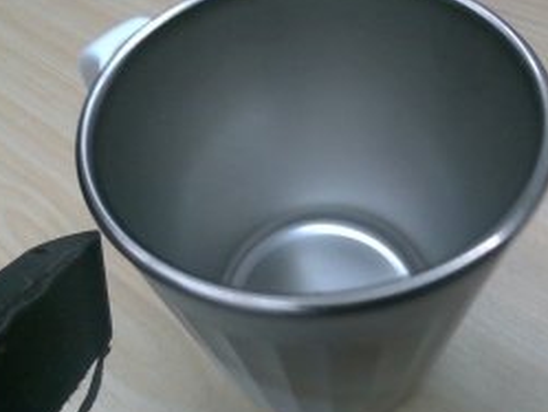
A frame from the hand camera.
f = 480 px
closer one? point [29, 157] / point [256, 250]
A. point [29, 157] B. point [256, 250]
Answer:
B
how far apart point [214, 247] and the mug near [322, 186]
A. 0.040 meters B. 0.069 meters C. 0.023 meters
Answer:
A
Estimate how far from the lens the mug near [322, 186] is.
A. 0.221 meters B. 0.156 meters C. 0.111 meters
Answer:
B
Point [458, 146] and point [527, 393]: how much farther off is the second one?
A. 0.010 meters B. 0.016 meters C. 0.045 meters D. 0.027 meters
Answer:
D
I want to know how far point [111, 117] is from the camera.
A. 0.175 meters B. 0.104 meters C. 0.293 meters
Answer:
B
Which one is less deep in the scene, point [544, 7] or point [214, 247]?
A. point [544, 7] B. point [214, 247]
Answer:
B
